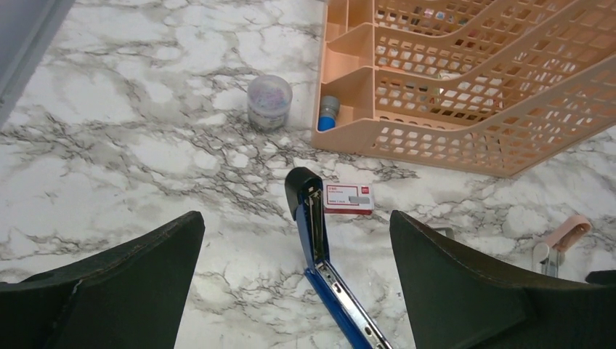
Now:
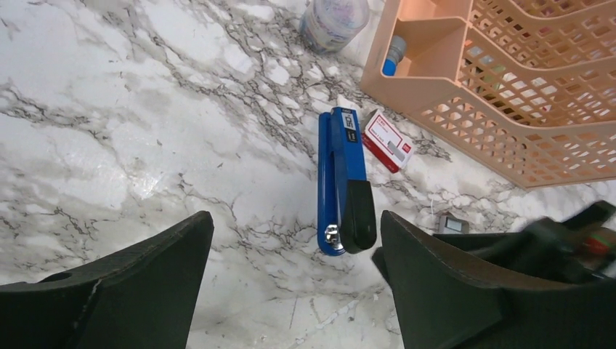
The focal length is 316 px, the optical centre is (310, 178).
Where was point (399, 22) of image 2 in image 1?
[323, 86]
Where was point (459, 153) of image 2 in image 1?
[425, 168]
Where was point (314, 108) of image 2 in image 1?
[275, 176]
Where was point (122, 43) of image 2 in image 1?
[121, 180]
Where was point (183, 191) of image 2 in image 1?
hidden
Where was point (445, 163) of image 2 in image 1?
[413, 181]
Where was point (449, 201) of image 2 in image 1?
[427, 213]
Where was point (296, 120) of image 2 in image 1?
[262, 190]
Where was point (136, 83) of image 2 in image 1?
[135, 204]
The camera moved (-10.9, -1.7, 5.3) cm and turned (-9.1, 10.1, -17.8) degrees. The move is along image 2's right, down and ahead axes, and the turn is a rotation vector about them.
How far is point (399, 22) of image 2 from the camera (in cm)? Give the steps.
In image 1: (323, 86)
Lens distortion: small
Without the rotation = (323, 86) rotated by (9.1, -10.1, 17.8) degrees = (304, 29)
Disparity in x = 304 - 399 = -95 px
Pixels from centre = 304 - 310 = -6 px
Depth = (focal length * move right - pixels from centre * move ahead) / disparity = (316 * (-10.9) - (-6) * 5.3) / (-95) = (-3444.4 - (-31.8)) / (-95) = -3412.6 / (-95) = 35.9 cm
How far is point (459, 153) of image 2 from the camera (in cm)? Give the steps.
In image 1: (425, 168)
Lens distortion: small
Without the rotation = (425, 168) rotated by (9.1, -10.1, 17.8) degrees = (372, 146)
Disparity in x = 372 - 459 = -87 px
Pixels from centre = 372 - 310 = 62 px
Depth = (focal length * move right - pixels from centre * move ahead) / disparity = (316 * (-10.9) - 62 * 5.3) / (-87) = (-3444.4 - 328.6) / (-87) = -3773 / (-87) = 43.4 cm
